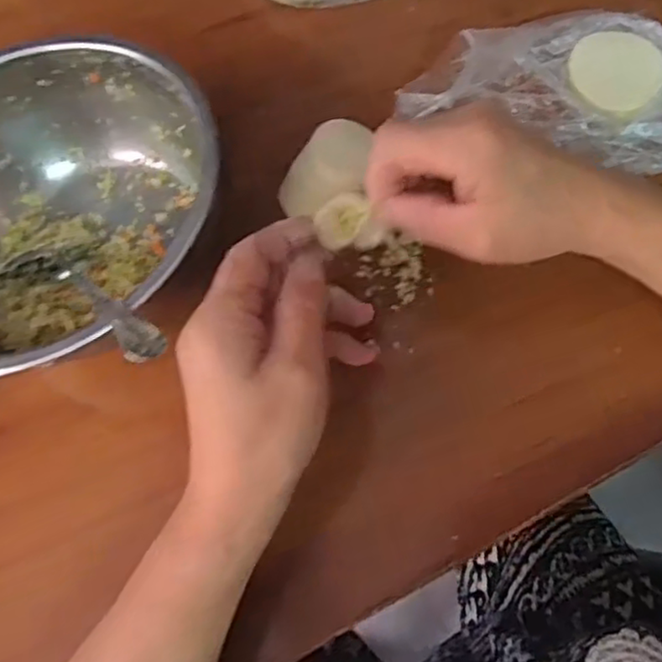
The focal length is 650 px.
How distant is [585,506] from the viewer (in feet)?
1.967

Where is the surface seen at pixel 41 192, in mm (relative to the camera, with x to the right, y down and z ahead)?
(-179, -92, 434)

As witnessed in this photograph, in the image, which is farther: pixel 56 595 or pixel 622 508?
pixel 622 508

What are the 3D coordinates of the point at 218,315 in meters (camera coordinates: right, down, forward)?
(-0.044, -0.009, 0.282)

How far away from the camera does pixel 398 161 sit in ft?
0.924

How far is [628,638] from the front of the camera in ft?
0.961

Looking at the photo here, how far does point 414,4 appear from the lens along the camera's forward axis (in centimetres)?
44.0

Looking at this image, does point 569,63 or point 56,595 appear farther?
point 56,595

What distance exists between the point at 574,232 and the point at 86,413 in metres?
0.324

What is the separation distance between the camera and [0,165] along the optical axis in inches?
16.24

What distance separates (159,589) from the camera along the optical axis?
29.3 centimetres

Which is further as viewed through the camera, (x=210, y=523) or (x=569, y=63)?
(x=569, y=63)

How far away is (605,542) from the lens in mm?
567

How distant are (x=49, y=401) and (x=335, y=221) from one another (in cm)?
22.5

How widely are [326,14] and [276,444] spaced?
1.067 feet

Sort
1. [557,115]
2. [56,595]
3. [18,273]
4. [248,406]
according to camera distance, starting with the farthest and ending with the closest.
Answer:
1. [56,595]
2. [18,273]
3. [557,115]
4. [248,406]

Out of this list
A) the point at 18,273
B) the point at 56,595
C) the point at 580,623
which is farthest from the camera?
the point at 580,623

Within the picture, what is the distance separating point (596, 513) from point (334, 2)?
49.7cm

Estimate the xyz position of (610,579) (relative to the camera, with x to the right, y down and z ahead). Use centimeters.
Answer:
(23.8, 20.4, 54.9)

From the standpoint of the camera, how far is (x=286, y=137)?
422 mm

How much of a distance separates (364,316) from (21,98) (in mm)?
247

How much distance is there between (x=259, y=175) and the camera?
41.6 centimetres

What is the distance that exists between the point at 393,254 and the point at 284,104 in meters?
0.139
